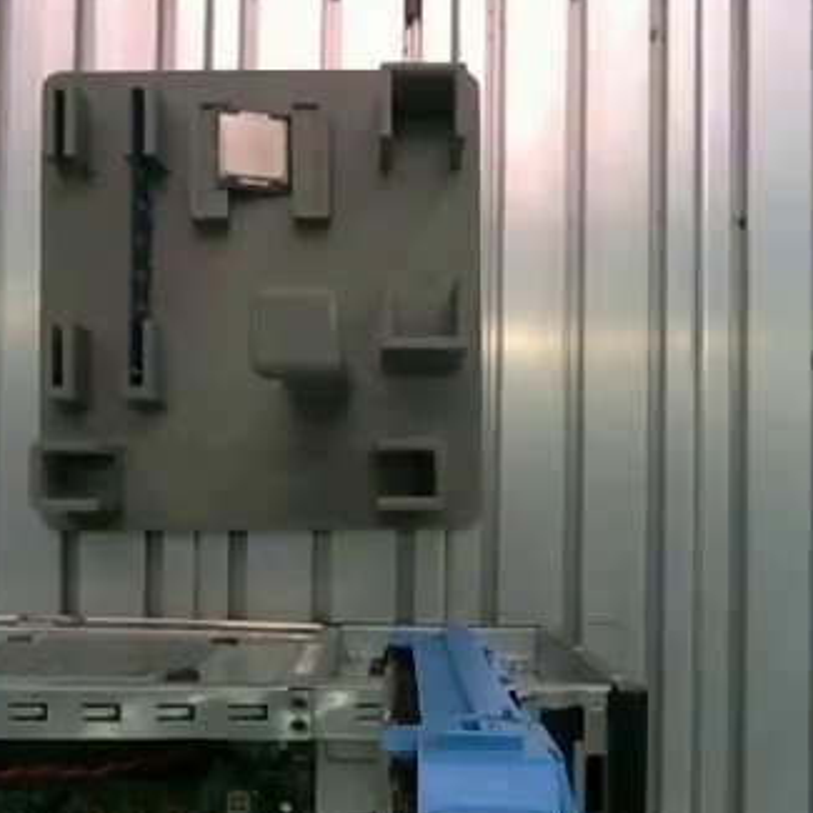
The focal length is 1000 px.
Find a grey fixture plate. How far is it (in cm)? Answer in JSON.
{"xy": [261, 238], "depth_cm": 46.6}
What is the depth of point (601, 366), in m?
0.478
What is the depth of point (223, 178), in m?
0.456
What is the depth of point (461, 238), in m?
0.470
